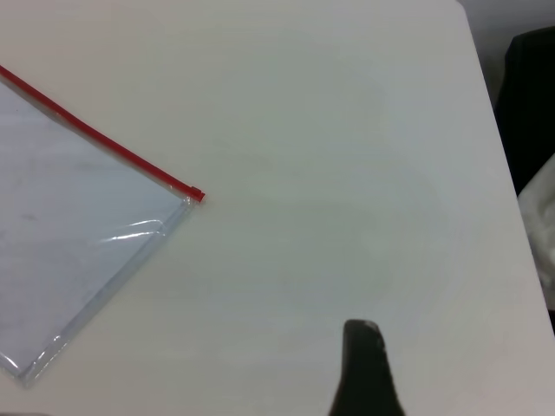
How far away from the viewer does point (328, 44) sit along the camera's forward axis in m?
0.678

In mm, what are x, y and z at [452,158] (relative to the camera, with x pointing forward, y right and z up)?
(589, 199, 60)

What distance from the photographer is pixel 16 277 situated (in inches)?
19.40

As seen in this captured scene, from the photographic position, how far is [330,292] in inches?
19.61

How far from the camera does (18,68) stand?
0.632 m

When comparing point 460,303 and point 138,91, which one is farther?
point 138,91

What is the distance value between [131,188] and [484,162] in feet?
1.258

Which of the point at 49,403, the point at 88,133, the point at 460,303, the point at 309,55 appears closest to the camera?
the point at 49,403

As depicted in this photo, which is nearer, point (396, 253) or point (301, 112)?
point (396, 253)

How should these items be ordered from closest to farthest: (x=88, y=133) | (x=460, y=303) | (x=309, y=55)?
(x=460, y=303) < (x=88, y=133) < (x=309, y=55)

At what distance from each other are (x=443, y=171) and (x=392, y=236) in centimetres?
10.6

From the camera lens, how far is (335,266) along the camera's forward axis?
1.681ft

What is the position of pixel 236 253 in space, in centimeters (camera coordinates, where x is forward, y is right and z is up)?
(51.5, -3.6, -4.0)

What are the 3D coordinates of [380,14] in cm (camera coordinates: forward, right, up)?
(71.2, 14.4, 26.6)

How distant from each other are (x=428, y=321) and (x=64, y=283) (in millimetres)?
337

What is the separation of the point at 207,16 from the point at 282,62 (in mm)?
128

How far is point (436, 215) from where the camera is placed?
548mm

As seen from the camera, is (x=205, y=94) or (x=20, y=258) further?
(x=205, y=94)

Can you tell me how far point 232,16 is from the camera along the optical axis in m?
0.698

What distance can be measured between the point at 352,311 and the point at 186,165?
23.3cm

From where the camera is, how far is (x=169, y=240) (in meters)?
0.520

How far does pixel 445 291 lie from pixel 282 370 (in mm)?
173

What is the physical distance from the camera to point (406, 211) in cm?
54.9
